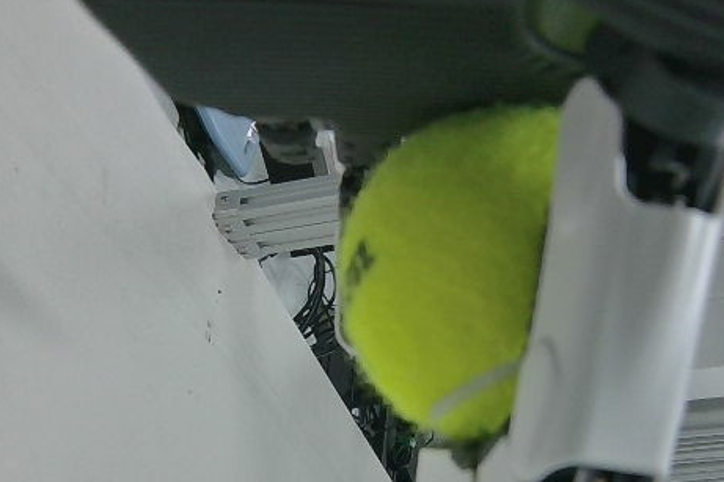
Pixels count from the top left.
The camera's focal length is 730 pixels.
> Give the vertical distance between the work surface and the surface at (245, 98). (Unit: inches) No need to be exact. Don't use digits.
Nine inches
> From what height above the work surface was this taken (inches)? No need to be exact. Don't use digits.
Eleven inches
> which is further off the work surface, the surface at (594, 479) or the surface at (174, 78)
The surface at (594, 479)
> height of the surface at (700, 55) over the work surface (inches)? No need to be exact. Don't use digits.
Twelve inches
